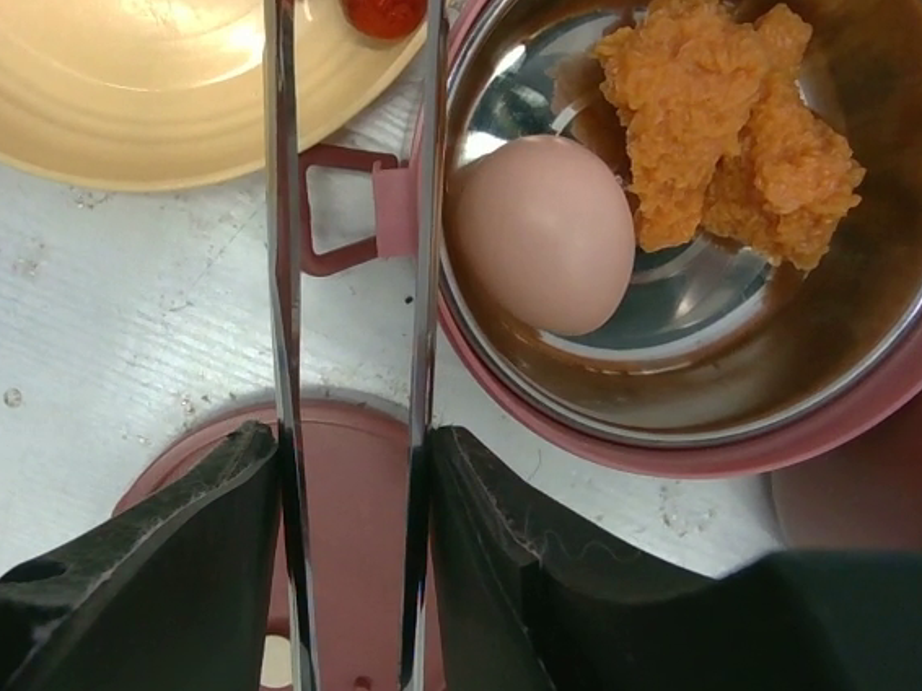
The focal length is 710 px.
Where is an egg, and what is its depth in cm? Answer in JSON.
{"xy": [540, 219], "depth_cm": 18.7}
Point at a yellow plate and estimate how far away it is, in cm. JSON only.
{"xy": [74, 56], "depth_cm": 21.6}
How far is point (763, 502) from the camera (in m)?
0.252
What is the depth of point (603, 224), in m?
0.188
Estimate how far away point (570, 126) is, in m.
0.219
